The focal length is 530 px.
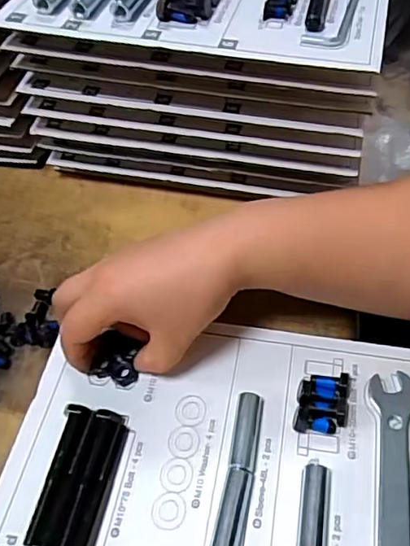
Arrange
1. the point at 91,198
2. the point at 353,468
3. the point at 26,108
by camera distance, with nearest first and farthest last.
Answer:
the point at 353,468
the point at 26,108
the point at 91,198

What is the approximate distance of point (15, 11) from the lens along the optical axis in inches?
15.45

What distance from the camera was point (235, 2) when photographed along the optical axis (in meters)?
0.394

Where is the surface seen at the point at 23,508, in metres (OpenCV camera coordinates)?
(-0.107, 0.140, 0.345)

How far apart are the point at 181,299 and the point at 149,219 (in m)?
0.159

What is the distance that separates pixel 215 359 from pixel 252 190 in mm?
158

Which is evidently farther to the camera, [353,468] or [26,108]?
[26,108]

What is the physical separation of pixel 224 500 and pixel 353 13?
341 mm

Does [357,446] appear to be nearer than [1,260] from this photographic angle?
Yes

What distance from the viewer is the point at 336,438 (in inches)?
13.90

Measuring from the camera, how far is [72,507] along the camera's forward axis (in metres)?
0.333

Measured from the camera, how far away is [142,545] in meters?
0.329

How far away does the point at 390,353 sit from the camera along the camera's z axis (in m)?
0.383

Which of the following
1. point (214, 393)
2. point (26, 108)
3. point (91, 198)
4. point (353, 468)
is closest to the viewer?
point (353, 468)

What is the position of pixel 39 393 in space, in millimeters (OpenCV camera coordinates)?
(-112, 81, 386)

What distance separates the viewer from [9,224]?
18.99 inches

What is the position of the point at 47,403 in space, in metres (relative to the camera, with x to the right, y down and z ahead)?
(-0.105, 0.086, 0.381)

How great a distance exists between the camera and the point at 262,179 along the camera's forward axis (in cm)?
45.2

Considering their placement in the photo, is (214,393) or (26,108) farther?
(26,108)

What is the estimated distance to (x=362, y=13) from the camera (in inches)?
14.62

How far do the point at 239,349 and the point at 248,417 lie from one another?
55 mm

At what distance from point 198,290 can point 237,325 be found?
0.080 metres

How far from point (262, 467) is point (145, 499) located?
2.92 inches
